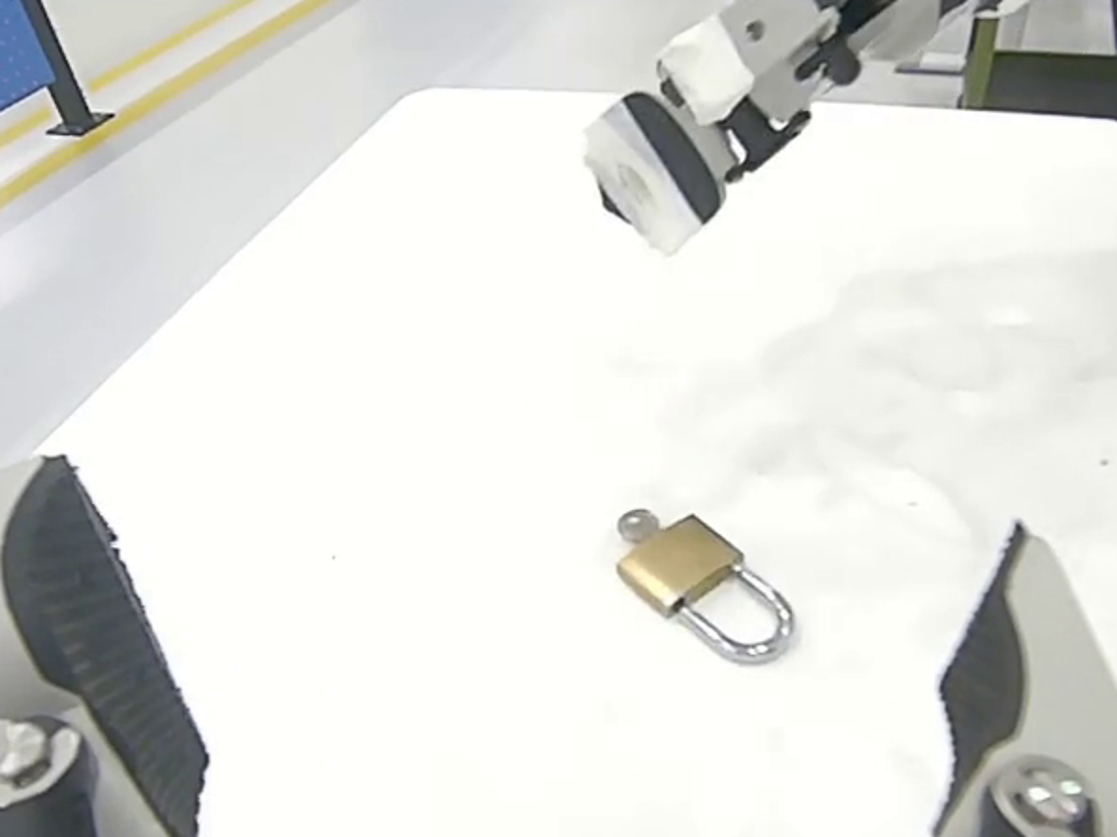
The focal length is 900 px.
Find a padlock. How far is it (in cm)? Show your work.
Pixel: (672, 565)
Opposite edges: (621, 520), (784, 648)
Size in pixels = √((784 − 621)² + (648 − 520)²) = 207 px
True size ≈ 9.2 cm
Depth = focal length × true size ÷ size in pixels = 900 × 9.2 ÷ 207 = 40.0 cm
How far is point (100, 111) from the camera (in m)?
2.40
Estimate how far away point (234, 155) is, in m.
2.21
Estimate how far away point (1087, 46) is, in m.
2.08
